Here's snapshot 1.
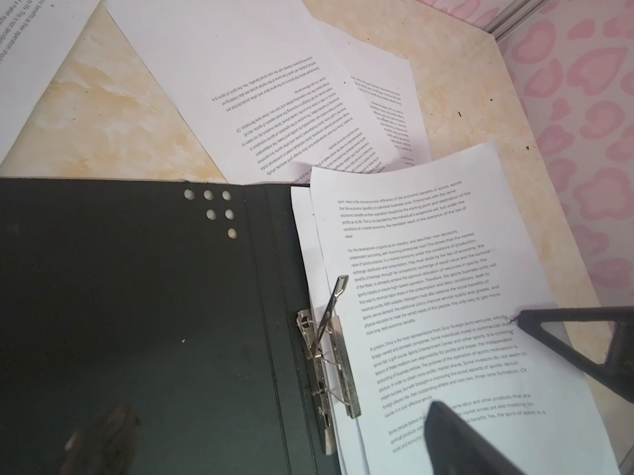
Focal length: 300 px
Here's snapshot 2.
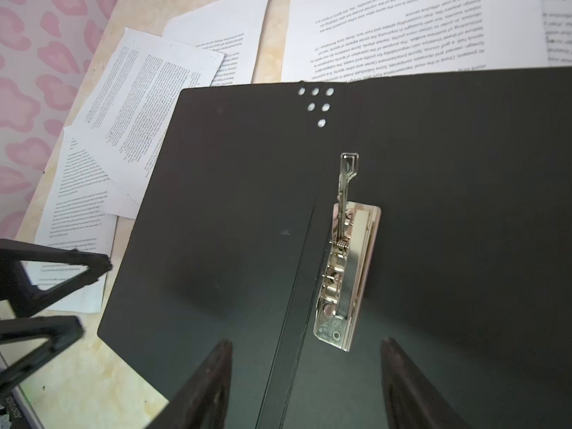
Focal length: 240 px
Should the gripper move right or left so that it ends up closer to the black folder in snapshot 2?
right
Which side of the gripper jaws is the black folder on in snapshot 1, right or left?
left
